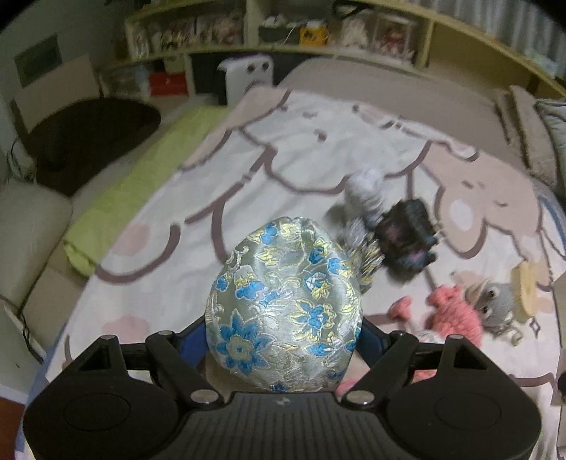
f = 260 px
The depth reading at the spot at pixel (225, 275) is 12.5 centimetres.
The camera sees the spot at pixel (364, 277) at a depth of 23.4 centimetres.
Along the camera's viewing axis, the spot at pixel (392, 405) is 5.4 centimetres out.
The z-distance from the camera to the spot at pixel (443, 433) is 4.0 centimetres.
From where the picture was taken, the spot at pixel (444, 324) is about 19.9 centimetres away.
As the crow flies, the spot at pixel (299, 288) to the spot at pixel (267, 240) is 2.9 centimetres.
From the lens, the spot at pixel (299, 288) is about 12.0 centimetres away.
